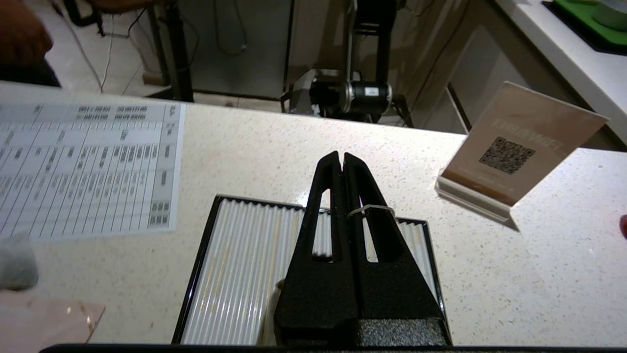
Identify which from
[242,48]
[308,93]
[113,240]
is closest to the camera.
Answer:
[113,240]

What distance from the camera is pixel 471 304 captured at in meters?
0.33

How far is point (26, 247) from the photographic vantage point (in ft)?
0.93

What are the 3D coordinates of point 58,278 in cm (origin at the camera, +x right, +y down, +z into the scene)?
(-23.1, 8.8, 28.6)

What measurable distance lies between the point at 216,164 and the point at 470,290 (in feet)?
1.07

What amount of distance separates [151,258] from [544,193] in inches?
20.18

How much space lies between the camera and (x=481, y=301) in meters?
0.34

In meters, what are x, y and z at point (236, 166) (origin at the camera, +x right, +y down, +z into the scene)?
(-0.096, -0.019, 0.400)

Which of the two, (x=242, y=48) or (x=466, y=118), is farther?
(x=242, y=48)

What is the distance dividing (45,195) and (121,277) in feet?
0.45

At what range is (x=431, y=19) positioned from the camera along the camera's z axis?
1.53 meters

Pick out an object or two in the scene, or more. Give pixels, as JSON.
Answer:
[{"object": "thin pale string", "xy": [368, 206]}]

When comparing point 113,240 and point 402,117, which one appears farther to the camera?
point 402,117

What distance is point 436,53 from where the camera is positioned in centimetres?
147.6

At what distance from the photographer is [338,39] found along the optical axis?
169.1 centimetres

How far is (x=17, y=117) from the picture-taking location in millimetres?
399

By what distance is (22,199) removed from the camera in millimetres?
331

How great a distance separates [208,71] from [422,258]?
1866 mm
